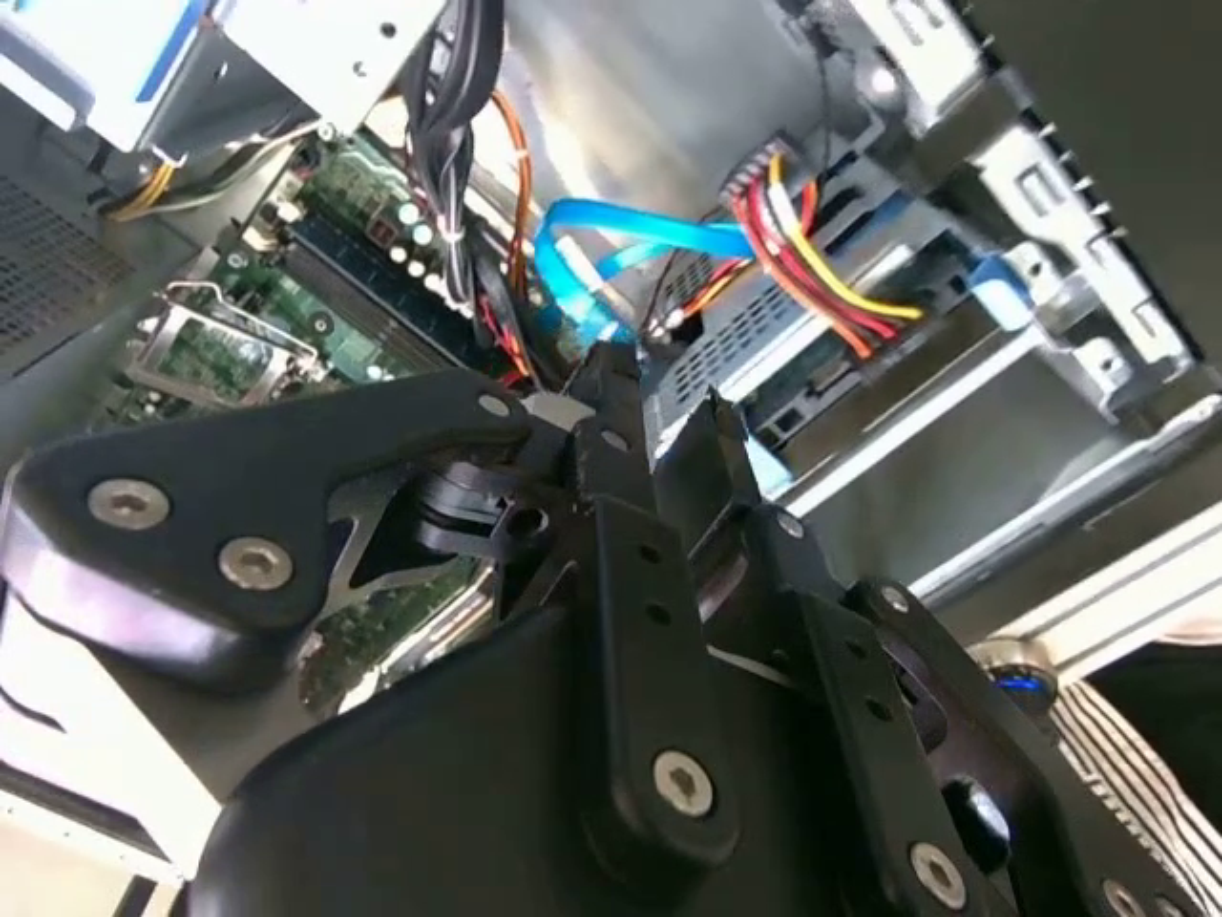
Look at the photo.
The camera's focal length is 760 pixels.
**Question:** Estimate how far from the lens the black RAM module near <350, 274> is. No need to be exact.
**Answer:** 30 centimetres

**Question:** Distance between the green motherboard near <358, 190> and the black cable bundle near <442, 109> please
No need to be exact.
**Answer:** 12 centimetres

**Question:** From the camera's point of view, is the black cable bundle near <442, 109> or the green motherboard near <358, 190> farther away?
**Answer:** The green motherboard

